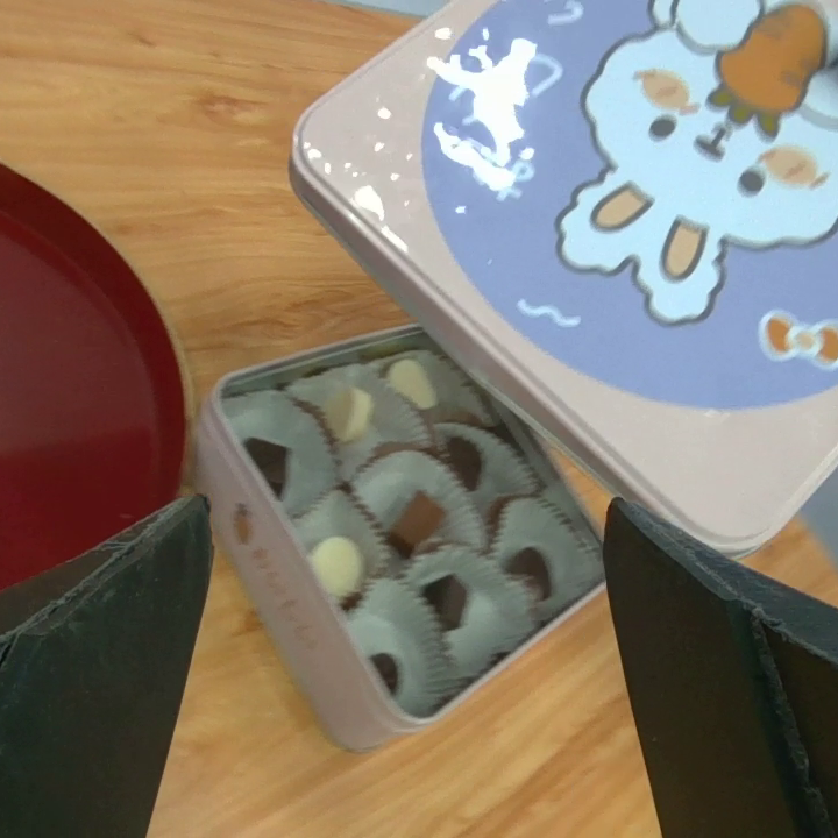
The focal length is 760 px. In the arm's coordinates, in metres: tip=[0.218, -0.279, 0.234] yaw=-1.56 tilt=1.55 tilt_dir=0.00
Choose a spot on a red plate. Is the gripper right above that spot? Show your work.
Red plate: at (5, 473)
Going straight down, the gripper lands at: (135, 771)
Gap right in the image ≈ -0.084 m
Gap up in the image ≈ 0.112 m
Image right, in the arm's axes = (cos(yaw), sin(yaw)) = (cos(-1.56), sin(-1.56)) = (0.011, -1.000)
Image up, in the arm's axes = (-sin(yaw), cos(yaw)) = (1.000, 0.011)
Move = gap right × image right + gap up × image up = -0.084 × (0.011, -1.000) + 0.112 × (1.000, 0.011) = (0.111, 0.085) m
New position = tip + move = (0.218, -0.279) + (0.111, 0.085) = (0.329, -0.194) m
Length of the move = √(0.111² + 0.085²) = 0.140 m
Lined up (within 0.02 m)? 0.140 ≥ 0.02, so no
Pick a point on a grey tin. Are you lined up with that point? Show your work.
Grey tin: at (258, 560)
Going straight down, the gripper lands at: (135, 771)
Gap right in the image ≈ 0.030 m
Gap up in the image ≈ 0.091 m
Image right, in the arm's axes = (cos(yaw), sin(yaw)) = (cos(-1.56), sin(-1.56)) = (0.011, -1.000)
Image up, in the arm's axes = (-sin(yaw), cos(yaw)) = (1.000, 0.011)
Move = gap right × image right + gap up × image up = 0.030 × (0.011, -1.000) + 0.091 × (1.000, 0.011) = (0.091, -0.029) m
New position = tip + move = (0.218, -0.279) + (0.091, -0.029) = (0.309, -0.308) m
Length of the move = √(0.091² + (-0.029)²) = 0.096 m
Lined up (within 0.02 m)? 0.096 ≥ 0.02, so no
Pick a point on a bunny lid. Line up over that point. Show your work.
Bunny lid: at (686, 227)
Going straight down, the gripper lands at: (135, 771)
Gap right in the image ≈ 0.070 m
Gap up in the image ≈ 0.100 m
Image right, in the arm's axes = (cos(yaw), sin(yaw)) = (cos(-1.56), sin(-1.56)) = (0.011, -1.000)
Image up, in the arm's axes = (-sin(yaw), cos(yaw)) = (1.000, 0.011)
Move = gap right × image right + gap up × image up = 0.070 × (0.011, -1.000) + 0.100 × (1.000, 0.011) = (0.101, -0.069) m
New position = tip + move = (0.218, -0.279) + (0.101, -0.069) = (0.319, -0.348) m
Length of the move = √(0.101² + (-0.069)²) = 0.122 m
Lined up before the move (within 0.02 m)? 0.122 ≥ 0.02, so no
